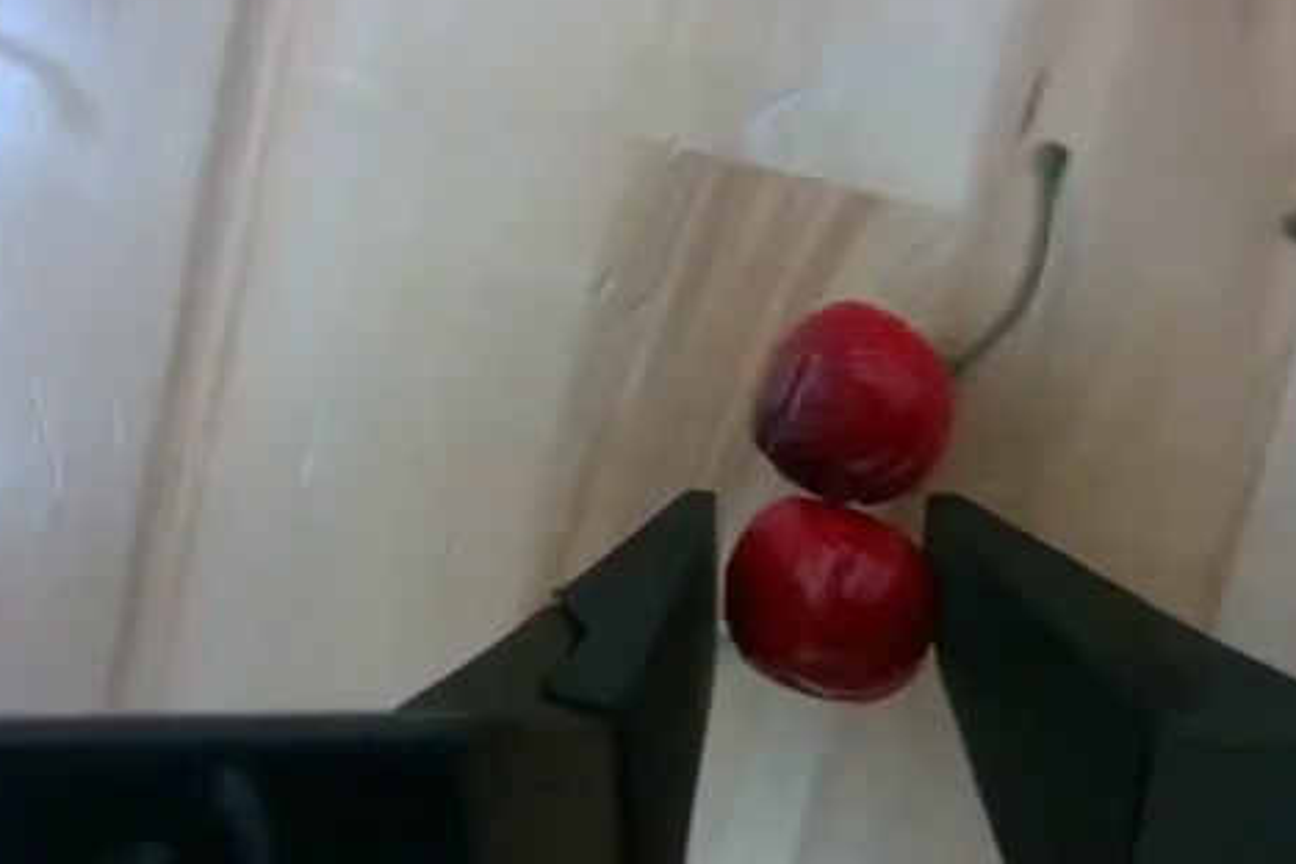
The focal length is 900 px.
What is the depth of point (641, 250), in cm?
11.7
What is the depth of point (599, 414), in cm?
11.8
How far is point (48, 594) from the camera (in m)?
0.13
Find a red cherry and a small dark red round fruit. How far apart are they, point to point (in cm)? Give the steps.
Red cherry: pixel (829, 602), depth ≈ 9.4 cm
Small dark red round fruit: pixel (854, 411), depth ≈ 9.6 cm
Offset across the image ≈ 2.0 cm
Depth offset = 9.6 - 9.4 = 0.2 cm
Distance = √(offset across the image² + depth offset²) = √(2.0² + 0.2²) = 2.0 cm
